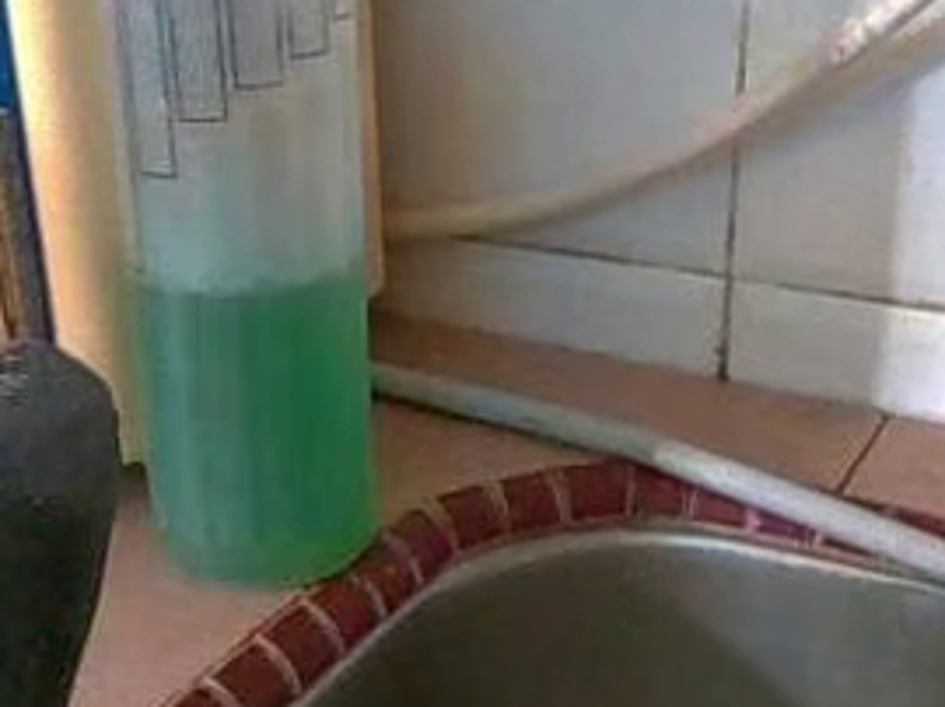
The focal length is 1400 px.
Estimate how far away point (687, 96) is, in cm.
45.8
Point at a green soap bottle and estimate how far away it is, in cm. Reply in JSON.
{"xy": [246, 180], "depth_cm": 32.3}
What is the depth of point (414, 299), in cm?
53.1
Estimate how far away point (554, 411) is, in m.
0.440
